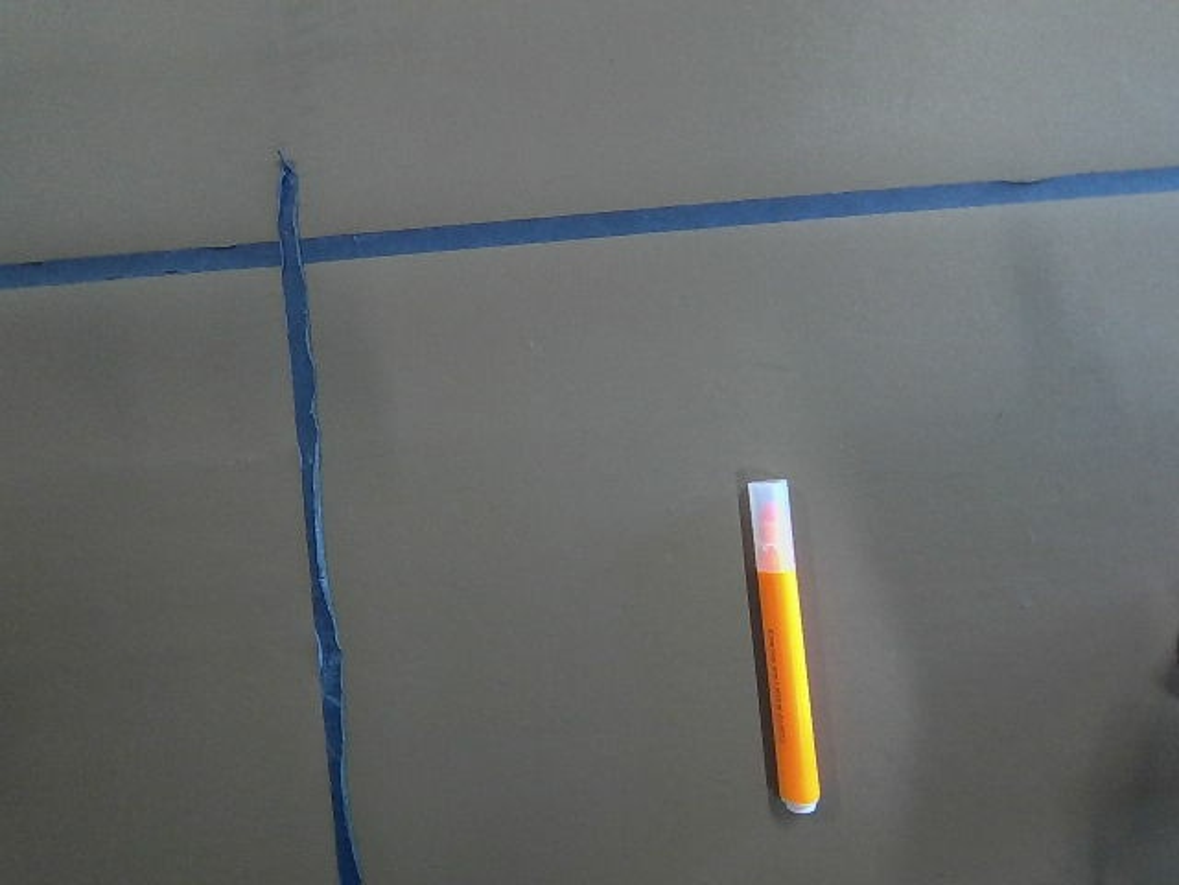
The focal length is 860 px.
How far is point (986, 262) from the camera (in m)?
0.35
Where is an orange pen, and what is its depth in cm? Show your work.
Pixel: (796, 760)
Opposite edges: (766, 482), (801, 812)
Span in pixels = sqrt((801 - 766)**2 + (812 - 482)**2) = 332 px
Physical span ~ 13.4 cm
Depth = focal length * physical span / span in pixels = 860 * 13.4 / 332 = 34.7 cm
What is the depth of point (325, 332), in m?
0.34
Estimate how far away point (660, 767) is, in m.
0.35
